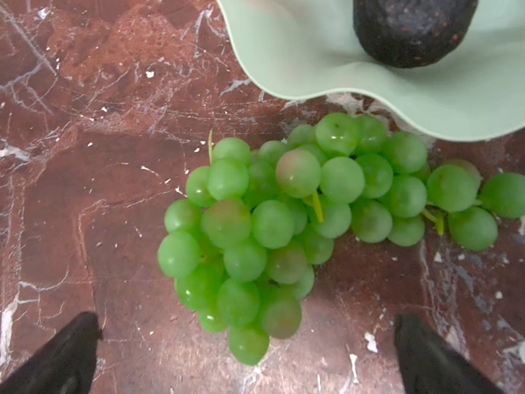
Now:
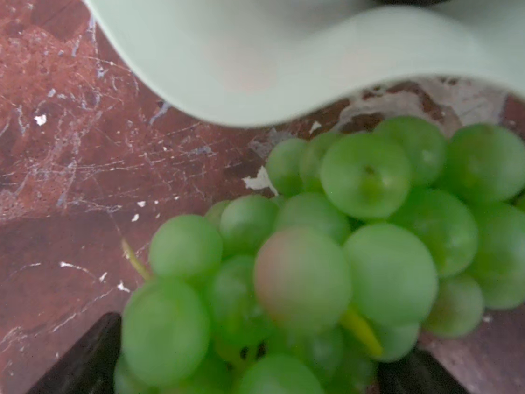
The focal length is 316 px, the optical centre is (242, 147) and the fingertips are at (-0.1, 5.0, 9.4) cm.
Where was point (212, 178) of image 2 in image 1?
[251, 137]
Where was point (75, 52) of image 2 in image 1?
[183, 38]
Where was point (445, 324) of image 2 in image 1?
[366, 232]
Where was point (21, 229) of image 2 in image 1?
[120, 139]
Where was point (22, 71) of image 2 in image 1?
[144, 40]
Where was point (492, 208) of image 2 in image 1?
[403, 176]
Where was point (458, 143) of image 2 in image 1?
[390, 140]
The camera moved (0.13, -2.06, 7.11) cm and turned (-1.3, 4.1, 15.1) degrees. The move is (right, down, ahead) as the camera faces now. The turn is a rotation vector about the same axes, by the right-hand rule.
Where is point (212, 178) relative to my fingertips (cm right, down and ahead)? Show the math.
Same point in image 1: (251, 137)
Lens distortion: small
Without the rotation = (251, 137) rotated by (1.3, -4.1, -15.1) degrees = (225, 131)
Disparity in y = 131 - 178 = -47 px
Pixels from centre = 131 - 147 = -16 px
Depth = (focal length * move down - pixels from centre * move ahead) / disparity = (316 * (-2.06) - (-16) * 7.11) / (-47) = (-650.96 - (-113.76)) / (-47) = -537.2 / (-47) = 11.4 cm
Right of the camera = (x - centre x) * depth / focal length = (212 - 242) * 11.4 / 316 = -1.1 cm
Down from the camera = (y - centre y) * depth / focal length = (178 - 147) * 11.4 / 316 = 1.1 cm
From the fingertips = (right, down, depth) - fingertips = (-1.1, 1.1, 11.4) - (-0.1, 5.0, 9.4) = (-1.0, -3.9, 2.0) cm
Is that point where the fingertips would close? no
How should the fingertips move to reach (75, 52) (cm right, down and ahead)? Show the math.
Same point in image 1: (183, 38)
Lens distortion: small
Without the rotation = (183, 38) rotated by (1.3, -4.1, -15.1) degrees = (131, 51)
Disparity in x = 131 - 75 = 56 px
Pixels from centre = 131 - 242 = -111 px
Depth = (focal length * move right - pixels from centre * move ahead) / disparity = (316 * 0.13 - (-111) * 7.11) / 56 = (41.08 - (-789.21)) / 56 = 830.29 / 56 = 14.8 cm
Right of the camera: about -7.8 cm
Down from the camera: about -4.2 cm
From the fingertips = (right, down, depth) - fingertips = (-7.8, -4.2, 14.8) - (-0.1, 5.0, 9.4) = (-7.7, -9.2, 5.4) cm
Is that point where the fingertips would close? no
